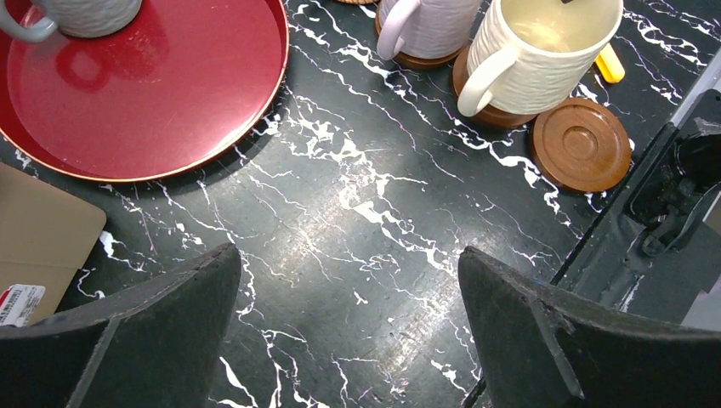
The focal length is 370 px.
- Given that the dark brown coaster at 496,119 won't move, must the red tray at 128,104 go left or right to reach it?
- Right.
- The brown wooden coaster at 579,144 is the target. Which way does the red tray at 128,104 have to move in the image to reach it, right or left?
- Right.
